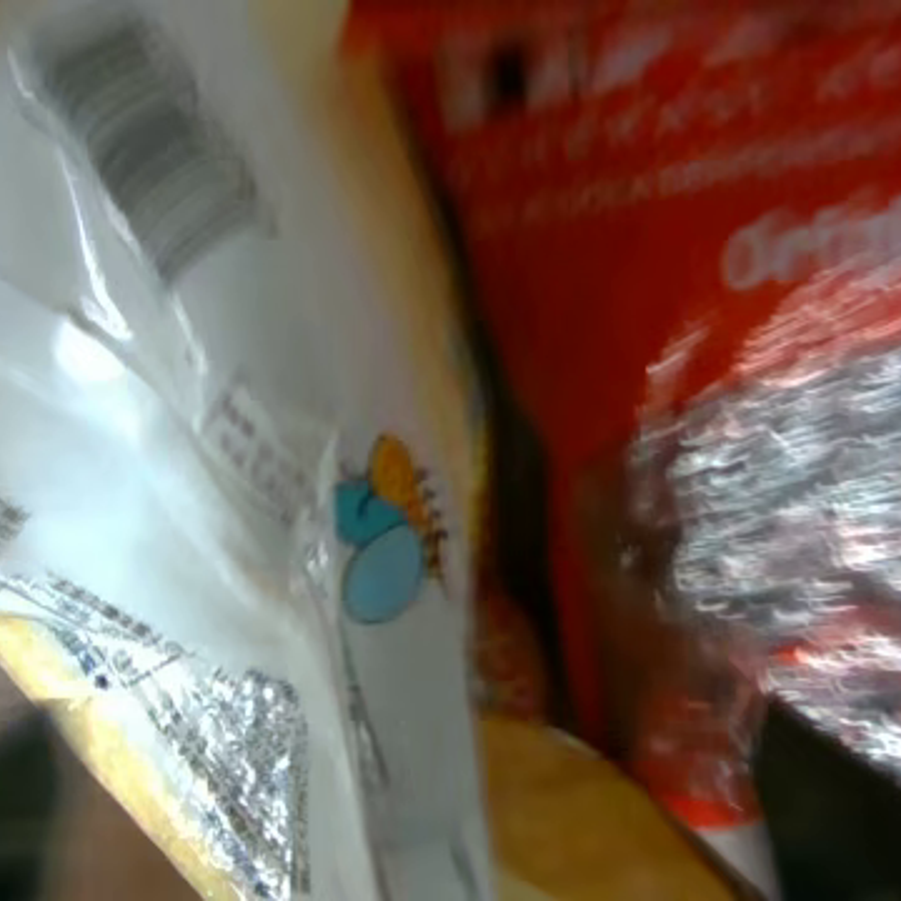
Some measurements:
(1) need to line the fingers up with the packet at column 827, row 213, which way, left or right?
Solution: right
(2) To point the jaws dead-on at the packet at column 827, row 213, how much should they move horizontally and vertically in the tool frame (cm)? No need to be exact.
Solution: right 5, then up 6
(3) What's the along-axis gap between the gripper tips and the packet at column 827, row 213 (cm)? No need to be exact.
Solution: 2
